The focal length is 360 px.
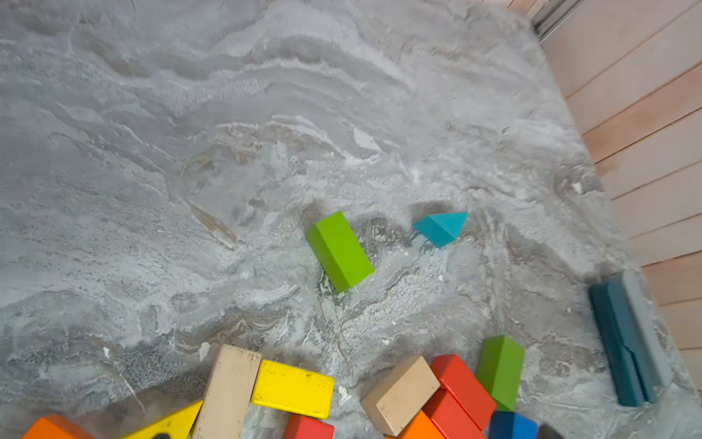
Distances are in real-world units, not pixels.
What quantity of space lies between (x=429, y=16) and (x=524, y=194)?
0.265 metres

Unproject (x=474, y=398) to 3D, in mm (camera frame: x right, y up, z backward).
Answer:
(109, -148, -308)

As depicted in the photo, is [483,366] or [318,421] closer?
[318,421]

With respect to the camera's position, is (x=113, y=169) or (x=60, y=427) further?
(x=113, y=169)

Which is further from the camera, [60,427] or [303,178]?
[303,178]

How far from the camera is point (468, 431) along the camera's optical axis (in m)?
0.294

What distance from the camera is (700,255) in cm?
54.1

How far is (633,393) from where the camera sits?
0.408 metres

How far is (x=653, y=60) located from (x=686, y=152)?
14.1 centimetres

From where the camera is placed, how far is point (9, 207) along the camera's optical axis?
0.803ft

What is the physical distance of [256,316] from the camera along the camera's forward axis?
0.285 metres

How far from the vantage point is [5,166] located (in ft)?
0.828

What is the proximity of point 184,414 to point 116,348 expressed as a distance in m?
0.067

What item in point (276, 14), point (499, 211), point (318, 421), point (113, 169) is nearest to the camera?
point (318, 421)

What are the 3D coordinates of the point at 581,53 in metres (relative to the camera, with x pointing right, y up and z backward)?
(0.400, 0.267, -0.635)

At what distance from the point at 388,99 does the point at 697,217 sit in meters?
0.508

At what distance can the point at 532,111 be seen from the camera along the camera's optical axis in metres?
0.547

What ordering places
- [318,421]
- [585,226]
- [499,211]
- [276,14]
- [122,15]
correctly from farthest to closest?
[585,226]
[499,211]
[276,14]
[122,15]
[318,421]

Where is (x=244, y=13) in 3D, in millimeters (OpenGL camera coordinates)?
(-110, 198, -384)

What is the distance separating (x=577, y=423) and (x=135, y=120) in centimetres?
52.1

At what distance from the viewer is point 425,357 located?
0.336m

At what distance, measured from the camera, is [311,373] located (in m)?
0.261

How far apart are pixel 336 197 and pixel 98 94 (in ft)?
0.690
